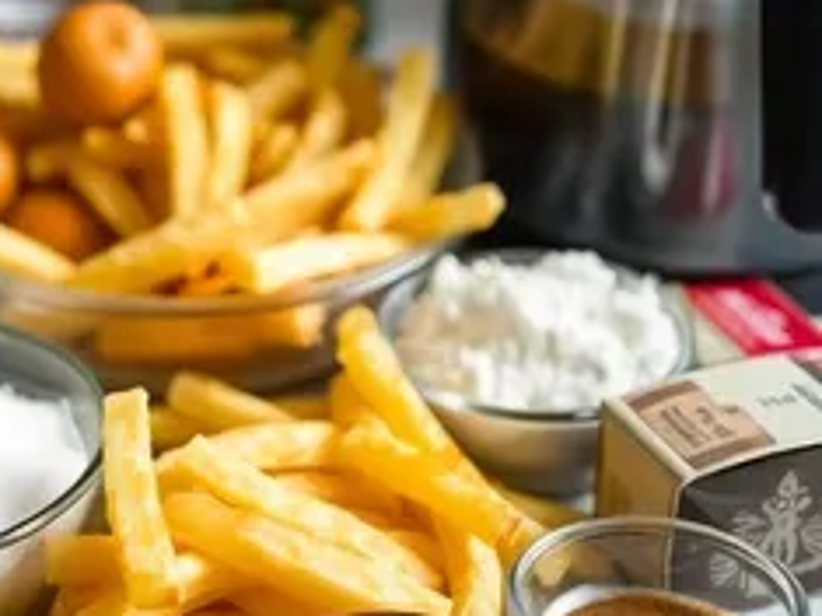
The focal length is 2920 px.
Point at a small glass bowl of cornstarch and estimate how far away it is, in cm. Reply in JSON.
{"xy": [536, 355], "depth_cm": 96.1}
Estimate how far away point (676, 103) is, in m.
1.010
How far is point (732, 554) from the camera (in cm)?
87.4
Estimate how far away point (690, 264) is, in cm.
102.6
